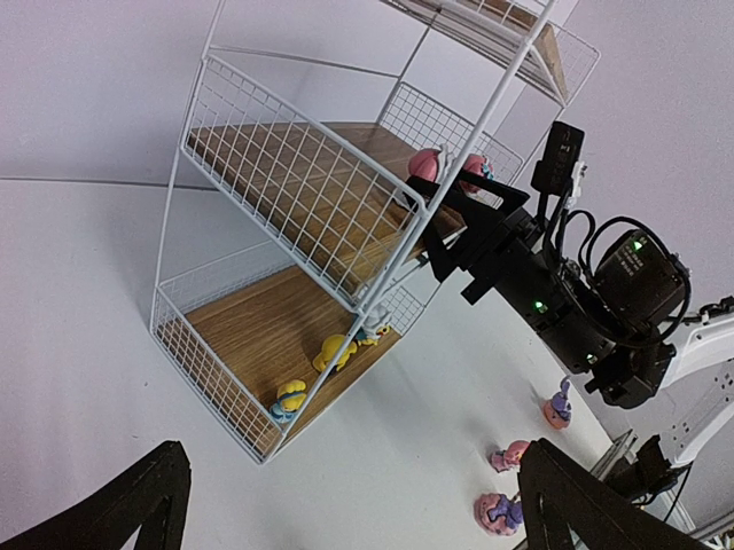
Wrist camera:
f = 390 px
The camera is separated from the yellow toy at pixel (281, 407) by 15 inches.
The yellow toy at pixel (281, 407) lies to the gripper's left.
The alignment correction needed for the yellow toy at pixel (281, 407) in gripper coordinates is 3 inches left and 8 inches down.
